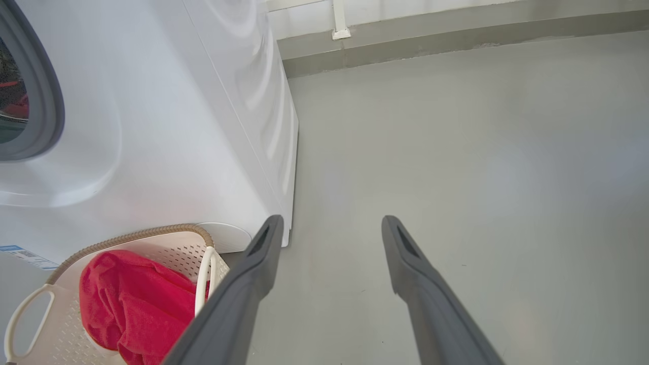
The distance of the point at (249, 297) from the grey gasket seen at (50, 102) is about 35.5 centimetres.
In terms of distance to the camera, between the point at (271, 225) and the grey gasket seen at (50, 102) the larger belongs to the grey gasket seen at (50, 102).
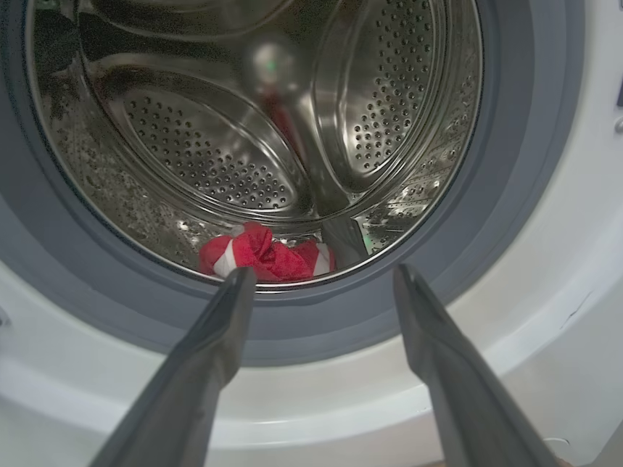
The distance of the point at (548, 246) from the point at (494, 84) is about 11.3 centimetres.
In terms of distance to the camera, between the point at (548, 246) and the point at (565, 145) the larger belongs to the point at (548, 246).
